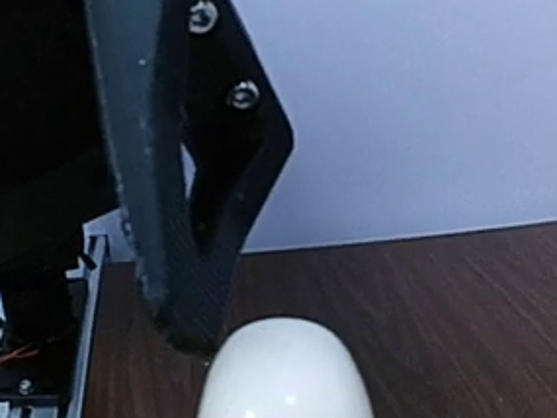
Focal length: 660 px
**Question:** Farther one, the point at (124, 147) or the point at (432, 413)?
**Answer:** The point at (432, 413)

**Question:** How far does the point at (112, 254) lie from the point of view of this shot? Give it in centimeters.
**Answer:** About 75.5 centimeters

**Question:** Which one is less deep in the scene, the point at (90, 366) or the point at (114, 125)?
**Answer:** The point at (114, 125)

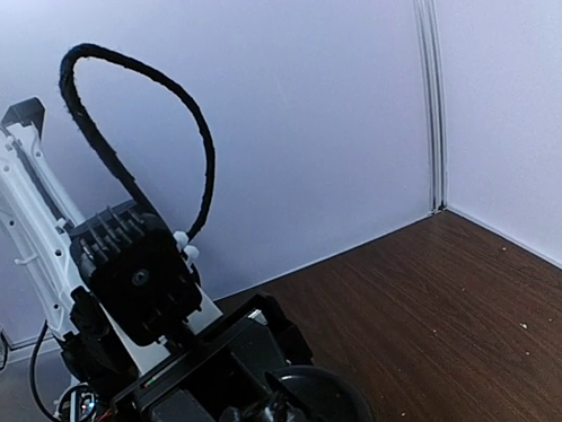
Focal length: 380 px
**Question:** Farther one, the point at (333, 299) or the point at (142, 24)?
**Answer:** The point at (333, 299)

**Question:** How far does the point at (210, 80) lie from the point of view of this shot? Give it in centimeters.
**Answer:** About 60.0 centimeters

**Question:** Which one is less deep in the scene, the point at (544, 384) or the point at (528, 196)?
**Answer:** The point at (544, 384)

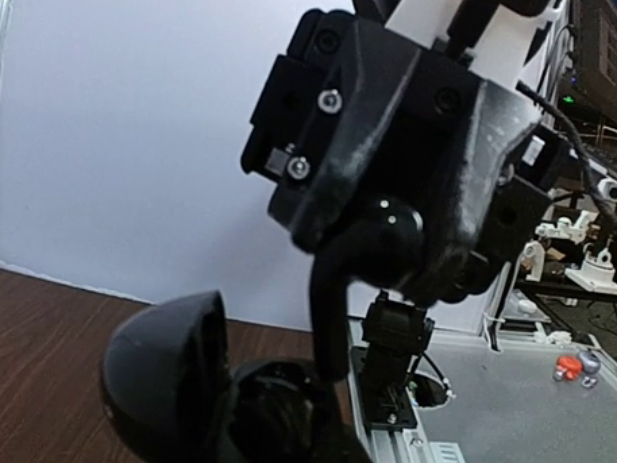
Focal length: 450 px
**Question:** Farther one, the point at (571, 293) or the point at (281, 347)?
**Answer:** The point at (571, 293)

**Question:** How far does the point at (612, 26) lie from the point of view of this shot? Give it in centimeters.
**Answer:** About 64.5 centimeters

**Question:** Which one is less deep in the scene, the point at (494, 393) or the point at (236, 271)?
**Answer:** The point at (494, 393)

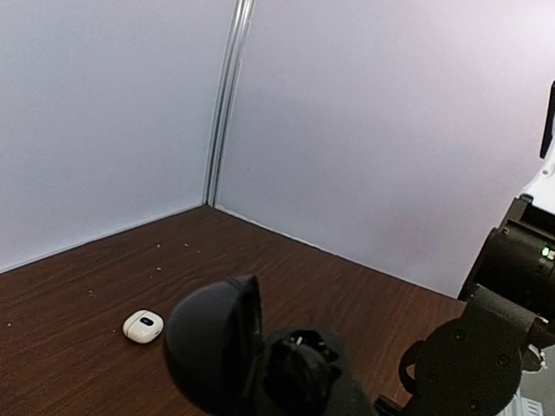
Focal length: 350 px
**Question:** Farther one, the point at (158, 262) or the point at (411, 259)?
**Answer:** The point at (411, 259)

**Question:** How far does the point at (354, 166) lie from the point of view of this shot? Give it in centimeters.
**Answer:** About 78.8 centimeters

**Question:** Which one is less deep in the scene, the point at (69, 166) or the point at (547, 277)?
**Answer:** The point at (547, 277)

